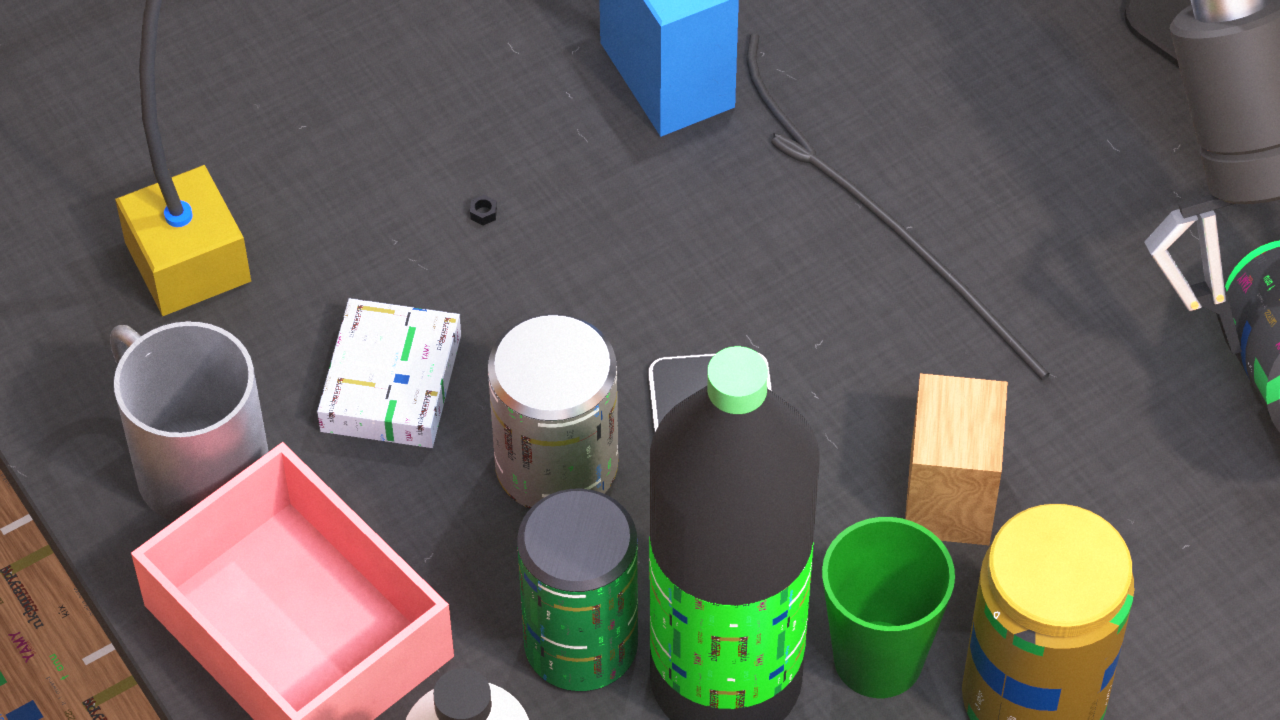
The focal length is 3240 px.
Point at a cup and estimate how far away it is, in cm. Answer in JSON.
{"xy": [885, 592], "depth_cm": 186.2}
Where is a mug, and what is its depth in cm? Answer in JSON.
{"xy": [186, 398], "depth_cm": 195.0}
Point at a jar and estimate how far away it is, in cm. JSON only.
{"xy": [1048, 618], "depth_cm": 171.5}
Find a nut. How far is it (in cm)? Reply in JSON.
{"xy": [481, 204], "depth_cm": 205.6}
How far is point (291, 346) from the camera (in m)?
1.999
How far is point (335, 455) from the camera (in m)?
1.954
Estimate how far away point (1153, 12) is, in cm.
213.6
